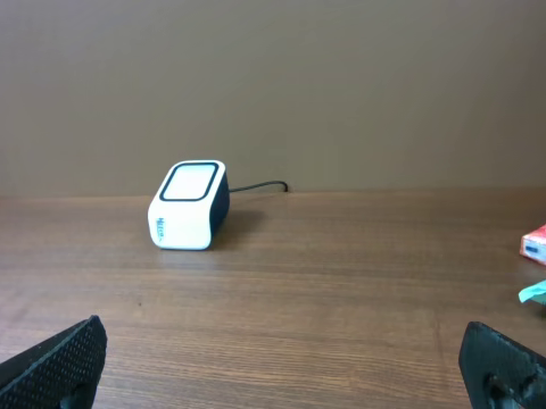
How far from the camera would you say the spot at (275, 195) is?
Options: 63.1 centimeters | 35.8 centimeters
63.1 centimeters
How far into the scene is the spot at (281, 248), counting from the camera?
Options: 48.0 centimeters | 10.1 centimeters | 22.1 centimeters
48.0 centimeters
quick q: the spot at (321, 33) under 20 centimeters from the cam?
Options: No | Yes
No
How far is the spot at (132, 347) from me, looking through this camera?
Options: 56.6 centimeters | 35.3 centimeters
35.3 centimeters
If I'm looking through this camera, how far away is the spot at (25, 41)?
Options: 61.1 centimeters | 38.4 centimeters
61.1 centimeters
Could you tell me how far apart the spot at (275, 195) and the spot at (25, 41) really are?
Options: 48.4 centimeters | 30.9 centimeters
48.4 centimeters
